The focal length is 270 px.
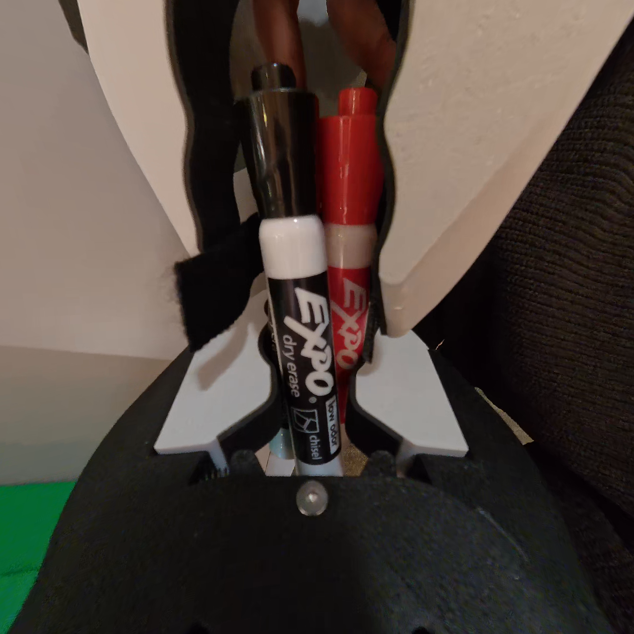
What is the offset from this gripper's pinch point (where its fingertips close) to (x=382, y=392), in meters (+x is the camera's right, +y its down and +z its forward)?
(0.020, 0.031, -0.068)

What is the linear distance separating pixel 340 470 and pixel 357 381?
4.0 cm

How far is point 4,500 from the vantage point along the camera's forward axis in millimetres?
143

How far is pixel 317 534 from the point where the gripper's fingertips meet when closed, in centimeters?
10.9

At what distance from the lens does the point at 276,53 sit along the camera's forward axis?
0.094 metres

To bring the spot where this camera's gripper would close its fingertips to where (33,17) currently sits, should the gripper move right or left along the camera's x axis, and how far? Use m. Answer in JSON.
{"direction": "left", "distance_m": 0.103}

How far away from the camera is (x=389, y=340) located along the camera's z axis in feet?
0.316

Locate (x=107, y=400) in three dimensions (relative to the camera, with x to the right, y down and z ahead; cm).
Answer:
(-12.2, 4.9, 15.5)

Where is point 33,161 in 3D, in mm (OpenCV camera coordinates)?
(-119, -65, 111)

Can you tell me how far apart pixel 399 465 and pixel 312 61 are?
0.574 ft

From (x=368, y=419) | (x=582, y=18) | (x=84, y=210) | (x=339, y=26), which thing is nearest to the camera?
(x=582, y=18)

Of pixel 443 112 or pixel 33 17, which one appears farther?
pixel 33 17

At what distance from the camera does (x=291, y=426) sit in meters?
0.089

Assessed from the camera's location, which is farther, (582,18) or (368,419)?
(368,419)

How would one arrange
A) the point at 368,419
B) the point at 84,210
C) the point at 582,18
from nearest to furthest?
the point at 582,18
the point at 368,419
the point at 84,210

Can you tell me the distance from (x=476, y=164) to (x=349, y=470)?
307mm

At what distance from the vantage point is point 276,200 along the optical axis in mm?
61

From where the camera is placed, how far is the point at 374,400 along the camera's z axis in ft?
0.242

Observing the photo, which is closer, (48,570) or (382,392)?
(48,570)

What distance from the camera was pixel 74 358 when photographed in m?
0.142

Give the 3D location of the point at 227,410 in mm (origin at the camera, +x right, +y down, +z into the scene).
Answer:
(-24, 25, 71)

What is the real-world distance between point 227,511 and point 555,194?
0.229 metres

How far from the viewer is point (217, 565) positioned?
0.042 metres

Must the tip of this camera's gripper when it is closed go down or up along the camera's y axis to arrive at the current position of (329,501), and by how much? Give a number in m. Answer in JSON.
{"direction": "down", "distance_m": 0.044}

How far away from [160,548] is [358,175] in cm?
8.3

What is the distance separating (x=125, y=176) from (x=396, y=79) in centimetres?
13.4

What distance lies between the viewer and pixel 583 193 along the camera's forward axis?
158 mm
